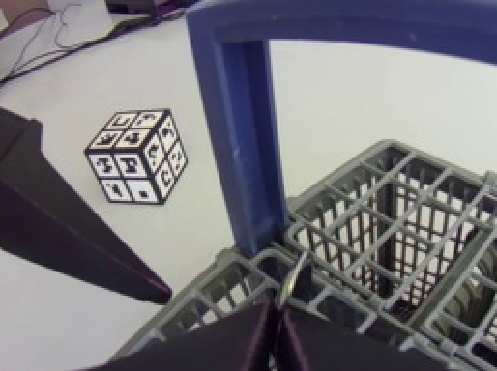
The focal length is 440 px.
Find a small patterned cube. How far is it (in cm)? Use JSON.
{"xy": [138, 157], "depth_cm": 33.8}
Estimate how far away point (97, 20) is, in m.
0.919
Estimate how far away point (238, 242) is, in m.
0.138
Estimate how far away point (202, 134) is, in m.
0.444
